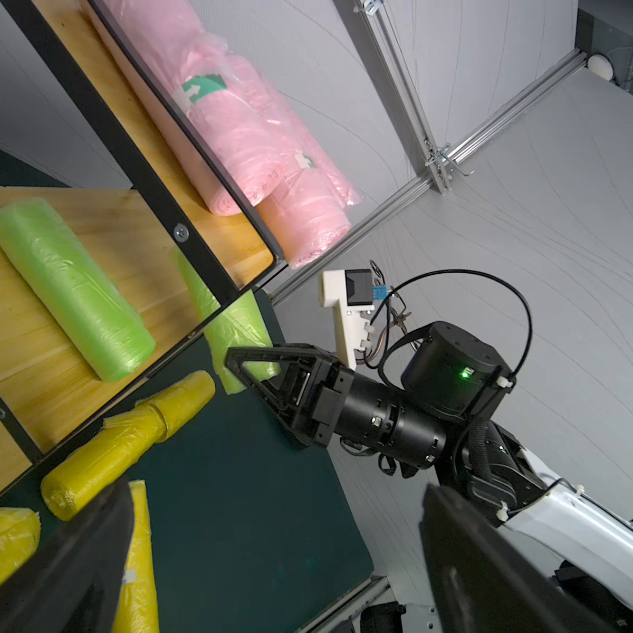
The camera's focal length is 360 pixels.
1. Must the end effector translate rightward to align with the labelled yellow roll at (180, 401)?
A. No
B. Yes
A.
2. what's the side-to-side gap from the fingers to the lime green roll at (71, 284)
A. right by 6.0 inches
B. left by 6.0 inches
B.
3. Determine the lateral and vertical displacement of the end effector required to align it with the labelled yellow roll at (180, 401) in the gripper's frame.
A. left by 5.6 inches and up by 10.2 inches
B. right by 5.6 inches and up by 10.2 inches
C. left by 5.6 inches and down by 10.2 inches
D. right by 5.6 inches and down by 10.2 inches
C.
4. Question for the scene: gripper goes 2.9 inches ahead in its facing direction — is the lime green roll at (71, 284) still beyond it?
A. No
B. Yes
B.
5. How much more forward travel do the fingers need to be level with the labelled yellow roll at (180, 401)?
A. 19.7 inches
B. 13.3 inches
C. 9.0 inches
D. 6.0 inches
B.
